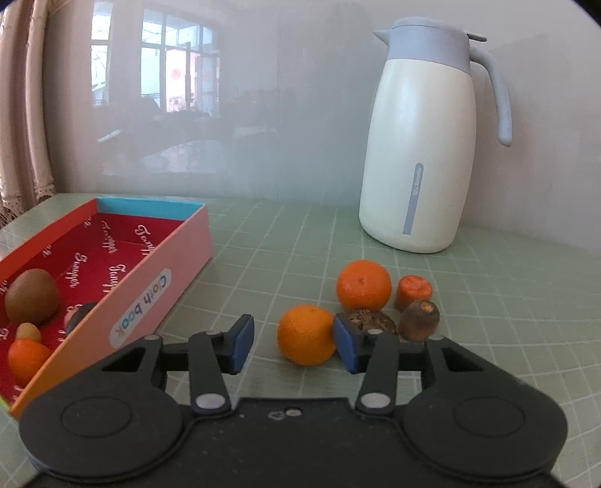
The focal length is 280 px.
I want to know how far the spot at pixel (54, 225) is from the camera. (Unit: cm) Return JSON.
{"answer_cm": 21.6}
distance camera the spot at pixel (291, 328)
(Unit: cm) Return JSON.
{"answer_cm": 16.1}
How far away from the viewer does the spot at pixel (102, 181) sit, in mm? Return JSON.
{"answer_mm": 495}
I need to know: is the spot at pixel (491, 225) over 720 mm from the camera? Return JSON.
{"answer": false}
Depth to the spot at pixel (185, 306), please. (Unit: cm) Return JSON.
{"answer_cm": 21.5}
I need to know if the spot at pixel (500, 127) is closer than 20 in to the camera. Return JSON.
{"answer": true}
